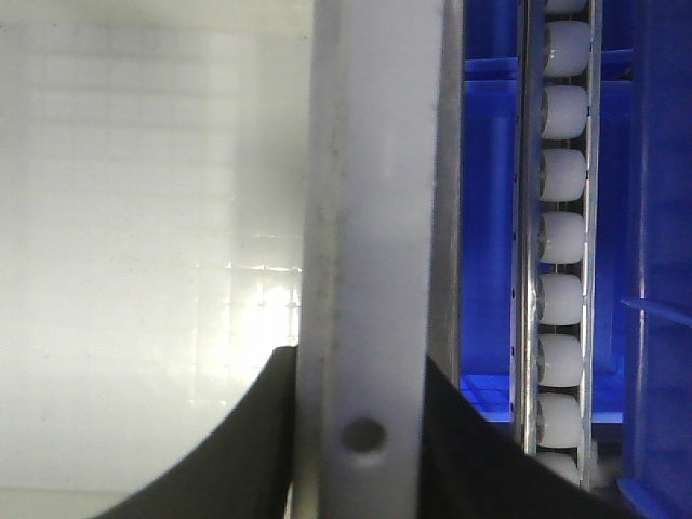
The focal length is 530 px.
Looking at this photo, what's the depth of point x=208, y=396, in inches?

Around 11.6 in.

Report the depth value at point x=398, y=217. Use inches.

Around 3.0 in.

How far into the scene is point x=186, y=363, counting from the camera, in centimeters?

Around 29.3 cm.

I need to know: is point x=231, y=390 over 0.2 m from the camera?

Yes.

